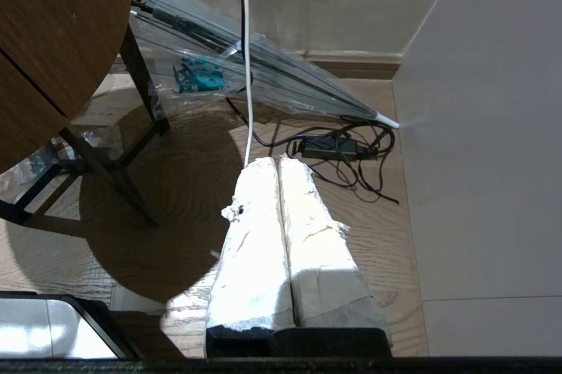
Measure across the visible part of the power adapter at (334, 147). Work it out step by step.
Physical size ≈ 12.3 cm
Endpoints: (299, 147), (370, 149)
Size in pixels = √((370 - 299)² + (149 - 147)²) = 71 px
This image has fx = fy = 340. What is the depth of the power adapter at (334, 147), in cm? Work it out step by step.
Depth = focal length × physical size / size in pixels = 340 × 12.3 / 71 = 58.9 cm
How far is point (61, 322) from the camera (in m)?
0.383
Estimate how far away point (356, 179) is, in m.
0.557
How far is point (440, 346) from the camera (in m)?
0.420
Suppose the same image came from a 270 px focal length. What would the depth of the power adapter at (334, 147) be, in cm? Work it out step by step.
Depth = focal length × physical size / size in pixels = 270 × 12.3 / 71 = 46.8 cm
